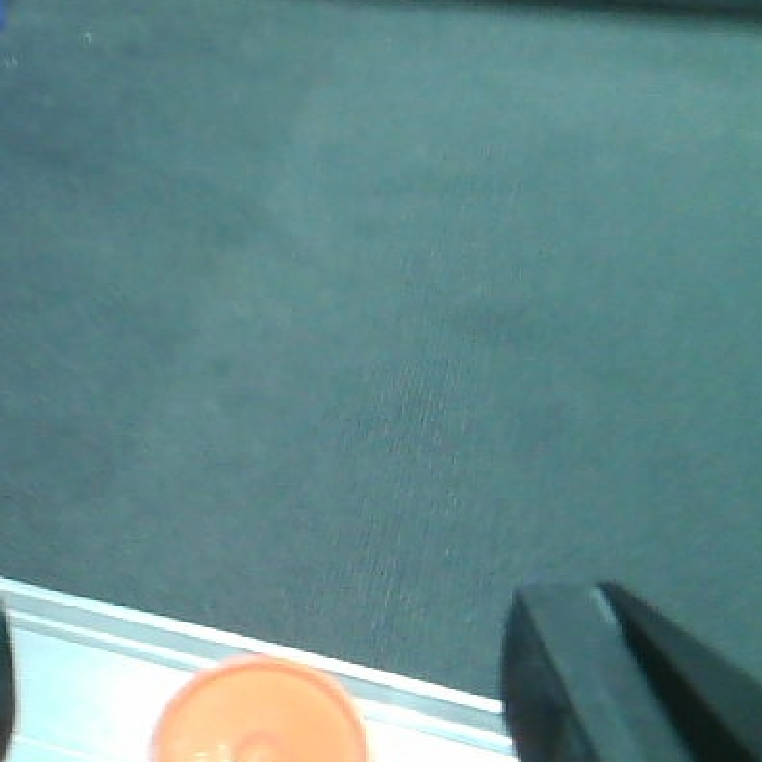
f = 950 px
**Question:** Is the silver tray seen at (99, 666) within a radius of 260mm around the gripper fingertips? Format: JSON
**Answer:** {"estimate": true}

